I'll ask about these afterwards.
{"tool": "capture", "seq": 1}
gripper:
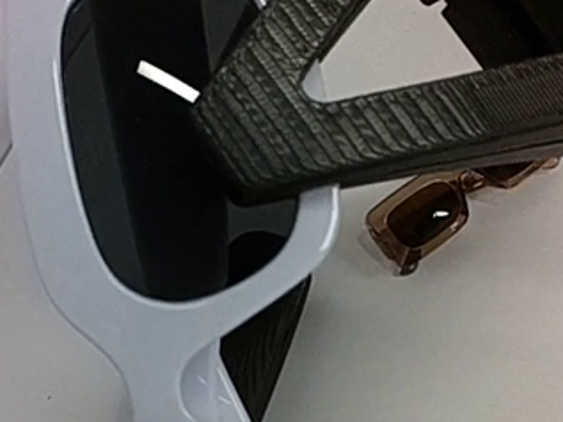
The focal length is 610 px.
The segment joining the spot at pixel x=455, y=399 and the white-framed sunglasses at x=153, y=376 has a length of 29.5 centimeters.
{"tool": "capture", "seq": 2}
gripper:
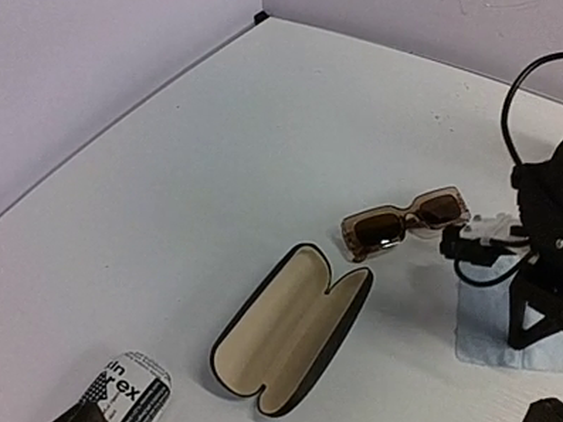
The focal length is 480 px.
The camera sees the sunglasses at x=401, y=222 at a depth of 49.9 centimeters.
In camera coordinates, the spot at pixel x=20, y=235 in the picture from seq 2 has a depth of 54.8 centimeters.
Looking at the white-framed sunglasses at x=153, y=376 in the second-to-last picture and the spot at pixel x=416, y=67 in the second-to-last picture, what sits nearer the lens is the white-framed sunglasses at x=153, y=376 in the second-to-last picture.
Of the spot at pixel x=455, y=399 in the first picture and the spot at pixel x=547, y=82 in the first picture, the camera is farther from the spot at pixel x=455, y=399 in the first picture.
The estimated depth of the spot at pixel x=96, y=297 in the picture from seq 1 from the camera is 7.8 centimeters.
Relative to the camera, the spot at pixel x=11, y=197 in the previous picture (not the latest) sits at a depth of 54.5 centimeters.
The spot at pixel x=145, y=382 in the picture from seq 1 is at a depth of 7.7 centimeters.
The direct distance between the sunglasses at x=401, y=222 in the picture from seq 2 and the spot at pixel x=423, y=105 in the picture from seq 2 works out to 25.8 centimeters.
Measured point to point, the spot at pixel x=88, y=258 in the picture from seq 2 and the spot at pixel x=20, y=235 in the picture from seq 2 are 11.4 centimeters apart.
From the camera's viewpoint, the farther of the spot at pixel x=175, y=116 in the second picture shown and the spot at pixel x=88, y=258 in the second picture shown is the spot at pixel x=175, y=116 in the second picture shown.
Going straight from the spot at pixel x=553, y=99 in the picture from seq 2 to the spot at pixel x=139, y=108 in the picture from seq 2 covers 67.8 centimeters.
